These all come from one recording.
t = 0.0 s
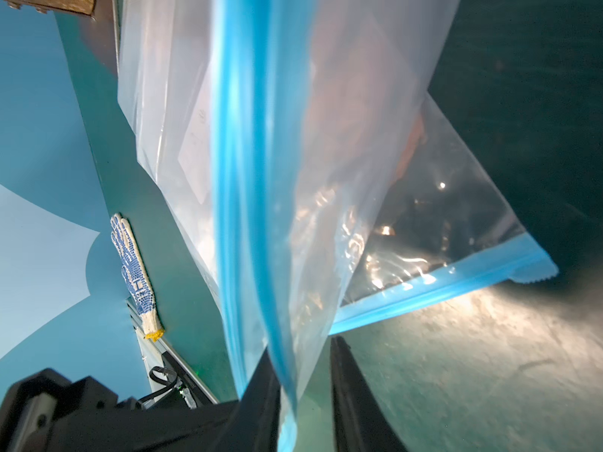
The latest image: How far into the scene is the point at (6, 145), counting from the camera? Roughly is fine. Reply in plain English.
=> The point at (6, 145) is at a depth of 443 mm.
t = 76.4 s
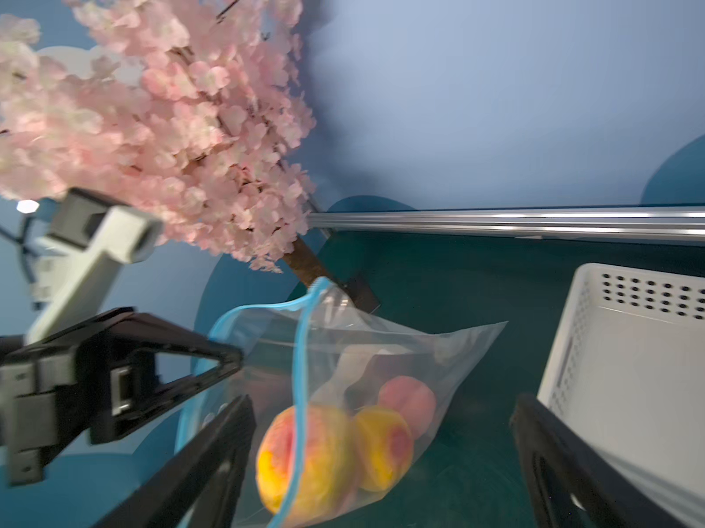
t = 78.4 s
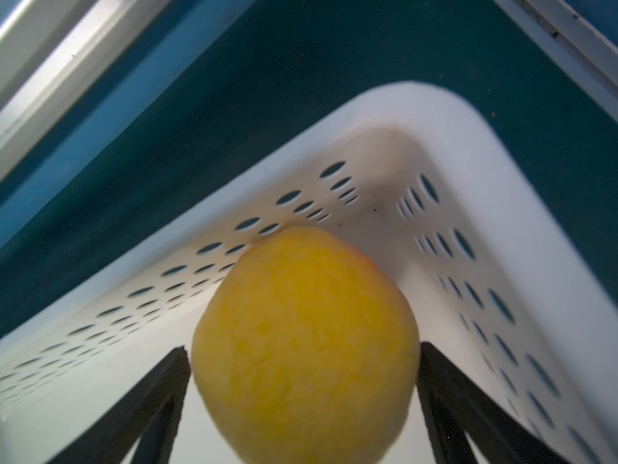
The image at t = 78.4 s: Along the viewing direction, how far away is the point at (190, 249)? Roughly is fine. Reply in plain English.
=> The point at (190, 249) appears at a camera distance of 89 mm.
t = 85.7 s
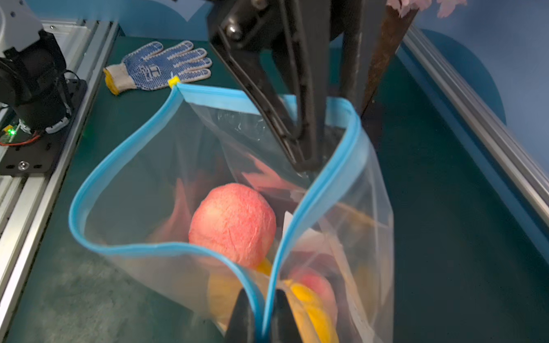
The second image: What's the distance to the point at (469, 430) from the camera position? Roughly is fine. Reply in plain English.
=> The point at (469, 430) has a depth from the camera of 416 mm.
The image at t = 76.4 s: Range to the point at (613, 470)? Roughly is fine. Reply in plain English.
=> The distance from the camera to the point at (613, 470) is 58 mm.
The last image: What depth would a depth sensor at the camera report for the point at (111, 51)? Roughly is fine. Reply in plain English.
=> The point at (111, 51) is at a depth of 582 mm.
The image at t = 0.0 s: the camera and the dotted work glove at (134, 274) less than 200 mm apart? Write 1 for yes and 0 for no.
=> 0
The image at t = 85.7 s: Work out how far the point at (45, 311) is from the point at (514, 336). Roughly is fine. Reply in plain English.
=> The real-world distance between the point at (45, 311) and the point at (514, 336) is approximately 581 mm.
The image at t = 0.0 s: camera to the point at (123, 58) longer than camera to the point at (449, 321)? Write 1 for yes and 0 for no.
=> 1
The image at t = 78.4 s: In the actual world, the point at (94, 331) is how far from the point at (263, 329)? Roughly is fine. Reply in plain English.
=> Measured in 3D, the distance from the point at (94, 331) to the point at (263, 329) is 94 mm.
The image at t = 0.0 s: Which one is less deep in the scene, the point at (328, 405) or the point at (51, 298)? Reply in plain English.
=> For the point at (328, 405) versus the point at (51, 298), closer to the camera is the point at (328, 405).
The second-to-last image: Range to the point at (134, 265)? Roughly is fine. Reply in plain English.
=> The z-distance from the camera to the point at (134, 265) is 84 mm.
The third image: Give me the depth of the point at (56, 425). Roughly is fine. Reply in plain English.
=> Measured from the camera, the point at (56, 425) is 174 mm away.
